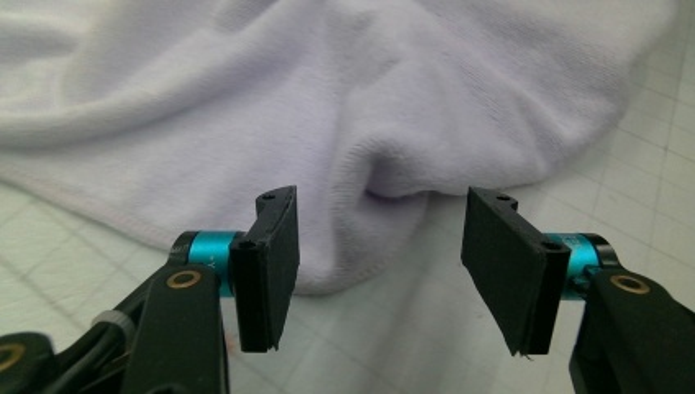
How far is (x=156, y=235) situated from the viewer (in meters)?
0.130

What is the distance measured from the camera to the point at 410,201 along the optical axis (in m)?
0.123

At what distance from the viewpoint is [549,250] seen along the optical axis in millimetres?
67

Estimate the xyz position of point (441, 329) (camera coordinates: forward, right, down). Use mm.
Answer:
(118, 32, 44)

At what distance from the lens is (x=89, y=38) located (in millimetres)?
168

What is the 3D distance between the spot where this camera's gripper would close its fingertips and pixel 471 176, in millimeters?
33

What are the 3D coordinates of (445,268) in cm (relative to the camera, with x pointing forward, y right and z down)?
(13.0, 3.6, 2.6)

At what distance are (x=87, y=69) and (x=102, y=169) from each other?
56 millimetres

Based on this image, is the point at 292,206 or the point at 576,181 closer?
the point at 292,206

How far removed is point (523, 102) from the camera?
0.136 metres

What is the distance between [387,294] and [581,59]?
0.115 m

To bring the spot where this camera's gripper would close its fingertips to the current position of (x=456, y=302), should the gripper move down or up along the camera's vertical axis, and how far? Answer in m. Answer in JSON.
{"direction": "down", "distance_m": 0.030}

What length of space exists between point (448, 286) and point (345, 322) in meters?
0.039

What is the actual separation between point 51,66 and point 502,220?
210mm

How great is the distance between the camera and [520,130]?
13.5 centimetres

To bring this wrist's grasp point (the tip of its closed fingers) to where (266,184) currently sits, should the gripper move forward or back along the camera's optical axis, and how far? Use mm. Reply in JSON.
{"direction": "forward", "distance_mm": 21}

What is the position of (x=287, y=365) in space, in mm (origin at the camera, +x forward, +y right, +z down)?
(110, -18, 53)

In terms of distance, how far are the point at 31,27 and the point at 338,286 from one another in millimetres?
209

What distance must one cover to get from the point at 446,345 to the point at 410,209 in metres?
0.047

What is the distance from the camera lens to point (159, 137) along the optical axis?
15.1 centimetres

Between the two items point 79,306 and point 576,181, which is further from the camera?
point 576,181

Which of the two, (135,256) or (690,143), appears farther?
(690,143)

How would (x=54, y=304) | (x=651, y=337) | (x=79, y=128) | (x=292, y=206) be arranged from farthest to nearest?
(x=79, y=128) → (x=54, y=304) → (x=292, y=206) → (x=651, y=337)

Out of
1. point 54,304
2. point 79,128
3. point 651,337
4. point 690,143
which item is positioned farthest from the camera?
point 690,143

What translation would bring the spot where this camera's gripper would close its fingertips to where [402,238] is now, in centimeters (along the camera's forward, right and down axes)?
(1.5, 1.0, 0.9)

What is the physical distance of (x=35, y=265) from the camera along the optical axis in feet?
0.399

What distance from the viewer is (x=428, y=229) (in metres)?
0.136
